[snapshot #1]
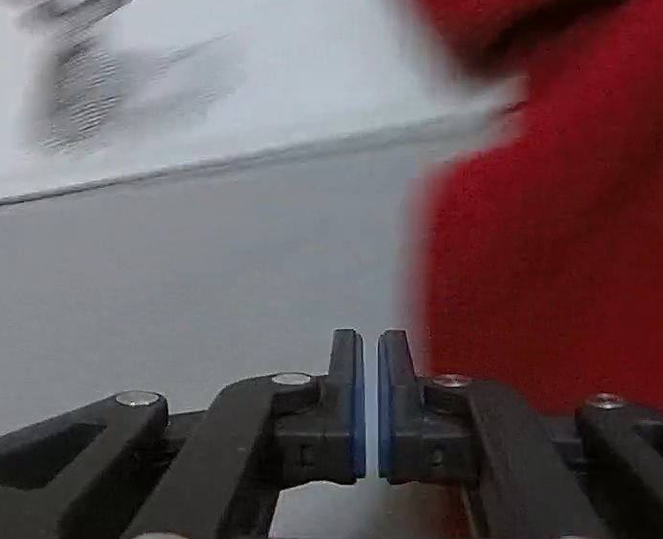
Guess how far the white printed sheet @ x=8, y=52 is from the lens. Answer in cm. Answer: 38.4
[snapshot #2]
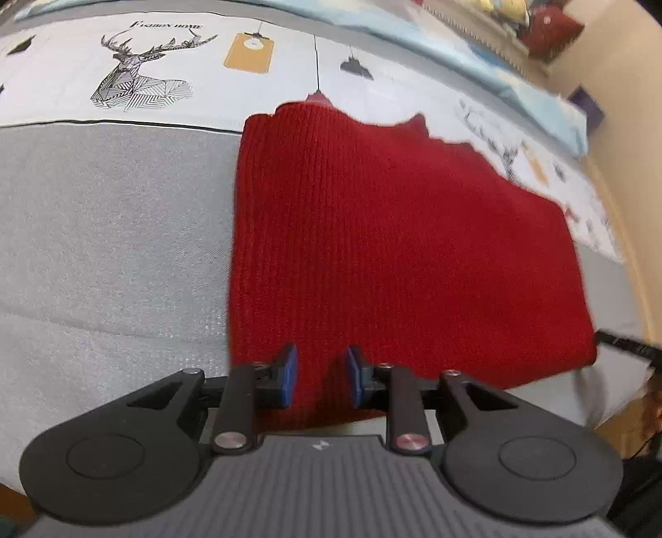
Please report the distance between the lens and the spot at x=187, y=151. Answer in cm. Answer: 25.0
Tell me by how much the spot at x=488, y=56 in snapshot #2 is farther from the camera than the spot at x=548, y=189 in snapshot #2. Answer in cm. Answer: 27.2
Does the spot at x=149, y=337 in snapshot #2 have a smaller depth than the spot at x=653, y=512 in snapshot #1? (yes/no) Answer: no
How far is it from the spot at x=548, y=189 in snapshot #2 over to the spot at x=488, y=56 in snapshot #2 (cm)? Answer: 69.3
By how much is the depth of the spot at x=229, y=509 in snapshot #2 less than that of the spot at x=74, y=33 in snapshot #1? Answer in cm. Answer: 34.2
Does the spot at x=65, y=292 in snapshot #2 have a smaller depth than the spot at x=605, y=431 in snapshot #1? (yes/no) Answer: no
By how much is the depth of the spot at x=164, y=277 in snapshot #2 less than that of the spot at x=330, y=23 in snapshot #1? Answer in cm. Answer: 15.7
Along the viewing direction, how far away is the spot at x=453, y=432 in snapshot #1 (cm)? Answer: 10.3
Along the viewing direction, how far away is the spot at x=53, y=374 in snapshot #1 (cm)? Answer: 29.7
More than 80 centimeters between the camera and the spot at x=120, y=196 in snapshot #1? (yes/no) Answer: no
